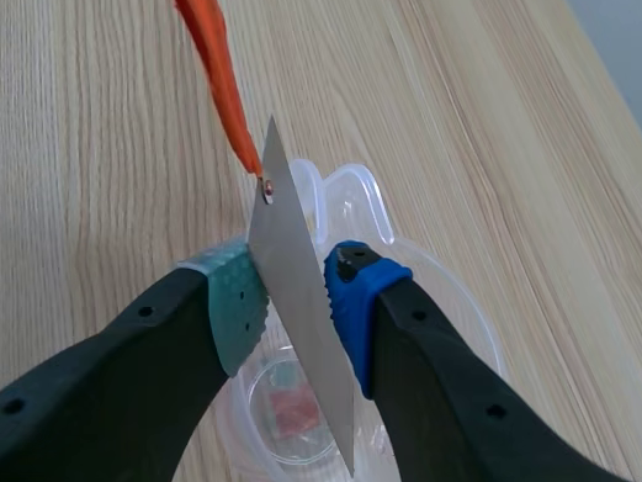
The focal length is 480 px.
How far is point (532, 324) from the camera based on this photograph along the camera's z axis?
292 millimetres

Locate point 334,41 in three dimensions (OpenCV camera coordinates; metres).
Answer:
(0.010, -0.141, 0.341)

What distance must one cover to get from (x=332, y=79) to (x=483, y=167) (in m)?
0.123

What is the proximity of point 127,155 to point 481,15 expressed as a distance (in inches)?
13.50

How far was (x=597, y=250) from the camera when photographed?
1.131ft

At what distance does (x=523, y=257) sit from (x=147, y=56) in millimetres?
263

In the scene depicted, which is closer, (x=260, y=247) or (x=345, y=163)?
(x=260, y=247)

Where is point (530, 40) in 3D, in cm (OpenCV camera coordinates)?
(19.6, -18.9, 44.2)

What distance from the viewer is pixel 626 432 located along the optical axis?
0.923 feet

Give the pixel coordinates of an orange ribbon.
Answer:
[207, 40]

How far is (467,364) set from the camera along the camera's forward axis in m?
0.071

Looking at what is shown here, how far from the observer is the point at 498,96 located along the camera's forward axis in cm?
38.4

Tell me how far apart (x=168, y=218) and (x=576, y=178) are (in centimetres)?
31.2

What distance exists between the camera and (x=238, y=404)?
213 mm

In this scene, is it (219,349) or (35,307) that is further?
(35,307)

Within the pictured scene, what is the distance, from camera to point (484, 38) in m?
0.414

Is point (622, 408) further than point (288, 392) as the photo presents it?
Yes

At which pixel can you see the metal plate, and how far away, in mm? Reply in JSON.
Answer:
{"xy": [281, 228], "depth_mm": 112}

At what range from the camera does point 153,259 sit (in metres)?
0.229
